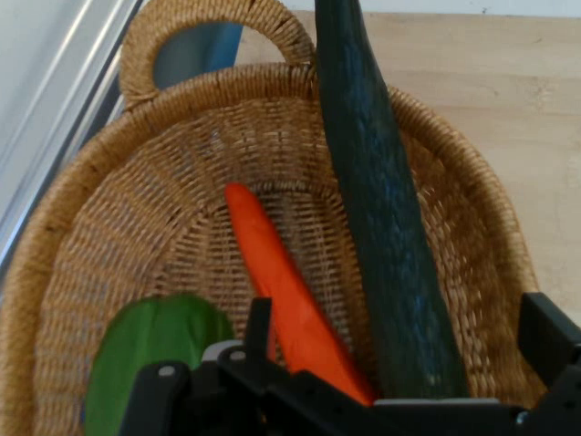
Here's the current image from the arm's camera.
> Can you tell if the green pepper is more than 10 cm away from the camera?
yes
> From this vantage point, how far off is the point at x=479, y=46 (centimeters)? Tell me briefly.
That's 37.6 cm.
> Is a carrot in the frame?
yes
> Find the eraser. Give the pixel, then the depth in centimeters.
I can't spot any eraser.
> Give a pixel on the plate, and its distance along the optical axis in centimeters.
I'd need a view that shows the plate, and this one doesn't.
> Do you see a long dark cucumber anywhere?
yes
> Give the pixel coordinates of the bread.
This photo doesn't show any bread.
